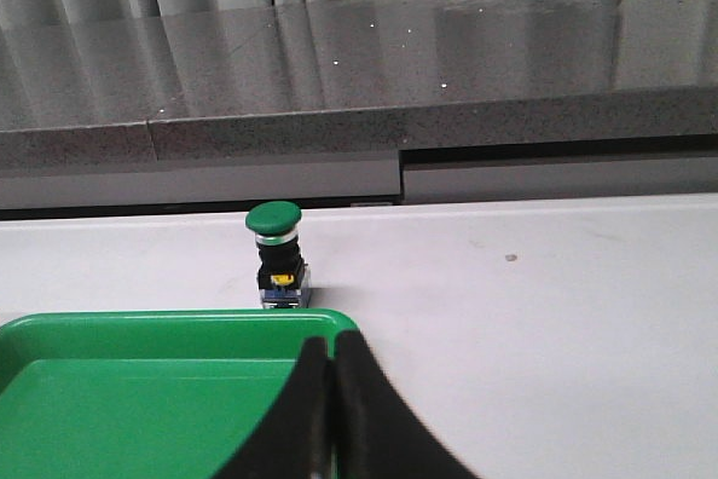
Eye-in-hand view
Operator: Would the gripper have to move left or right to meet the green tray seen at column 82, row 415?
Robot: left
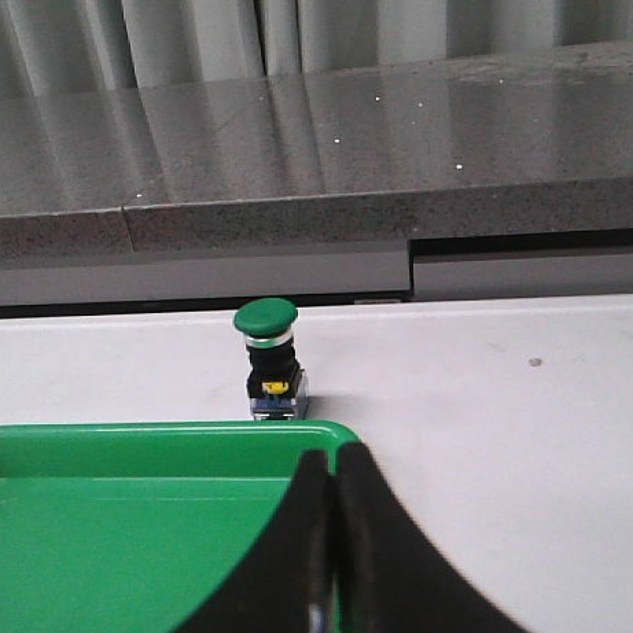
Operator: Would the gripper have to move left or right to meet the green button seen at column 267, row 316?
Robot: left
